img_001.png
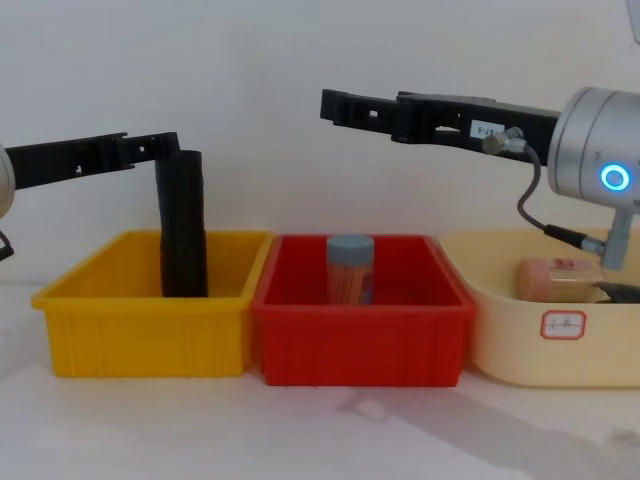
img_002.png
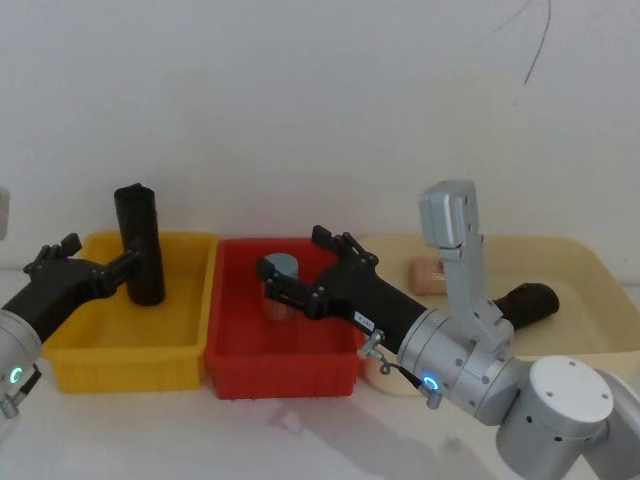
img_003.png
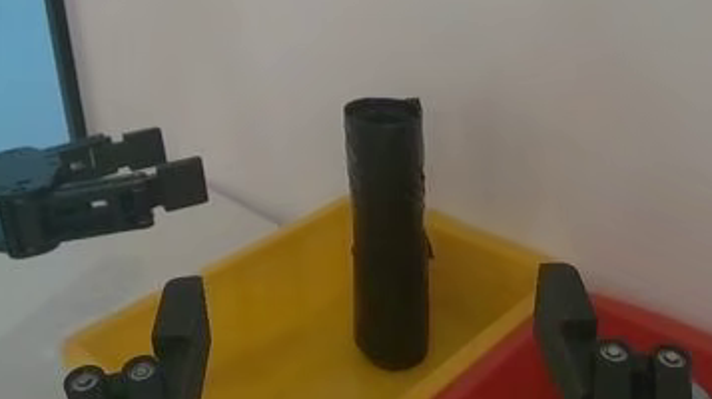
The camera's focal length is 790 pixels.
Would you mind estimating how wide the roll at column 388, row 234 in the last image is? Around 42 millimetres.
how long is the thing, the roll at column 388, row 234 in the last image Around 162 millimetres.
